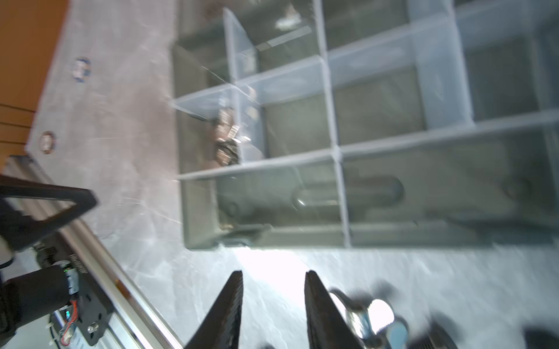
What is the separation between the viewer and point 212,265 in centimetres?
23.3

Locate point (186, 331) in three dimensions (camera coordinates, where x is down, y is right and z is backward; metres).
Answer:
(0.189, -0.108, -0.243)

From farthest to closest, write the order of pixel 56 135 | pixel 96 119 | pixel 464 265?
pixel 56 135, pixel 96 119, pixel 464 265

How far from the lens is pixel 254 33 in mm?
200

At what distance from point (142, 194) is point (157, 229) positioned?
5.2cm

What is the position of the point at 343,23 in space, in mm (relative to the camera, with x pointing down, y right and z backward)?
(-131, 67, -187)

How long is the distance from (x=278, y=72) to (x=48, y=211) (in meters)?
0.494

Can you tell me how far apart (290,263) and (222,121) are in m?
0.155

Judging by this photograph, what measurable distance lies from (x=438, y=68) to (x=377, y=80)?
0.048m

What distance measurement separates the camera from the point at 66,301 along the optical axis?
299 millimetres

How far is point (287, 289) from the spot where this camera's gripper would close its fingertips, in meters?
0.126

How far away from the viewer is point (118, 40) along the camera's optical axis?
11.97 inches

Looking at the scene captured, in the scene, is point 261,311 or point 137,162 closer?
point 261,311

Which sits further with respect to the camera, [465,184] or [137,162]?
[137,162]

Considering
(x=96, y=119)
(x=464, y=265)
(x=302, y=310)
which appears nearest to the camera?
(x=464, y=265)

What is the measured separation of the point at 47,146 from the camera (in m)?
0.364

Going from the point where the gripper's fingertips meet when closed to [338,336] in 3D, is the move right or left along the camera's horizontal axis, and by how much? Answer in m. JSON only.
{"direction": "right", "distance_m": 0.020}

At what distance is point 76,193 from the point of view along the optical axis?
15.2 cm

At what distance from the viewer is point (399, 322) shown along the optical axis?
16.6 cm

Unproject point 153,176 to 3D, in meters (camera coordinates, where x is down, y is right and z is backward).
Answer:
(0.009, -0.166, -0.271)

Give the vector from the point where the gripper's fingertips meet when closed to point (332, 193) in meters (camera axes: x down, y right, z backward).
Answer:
(-0.029, 0.057, -0.092)

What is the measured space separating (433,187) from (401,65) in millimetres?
99

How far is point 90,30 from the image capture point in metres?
0.331

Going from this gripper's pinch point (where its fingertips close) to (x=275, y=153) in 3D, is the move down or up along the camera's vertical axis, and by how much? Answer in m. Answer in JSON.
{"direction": "up", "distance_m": 0.066}

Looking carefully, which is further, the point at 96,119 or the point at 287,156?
the point at 96,119

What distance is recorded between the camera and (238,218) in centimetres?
22.1

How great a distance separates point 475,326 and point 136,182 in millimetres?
387
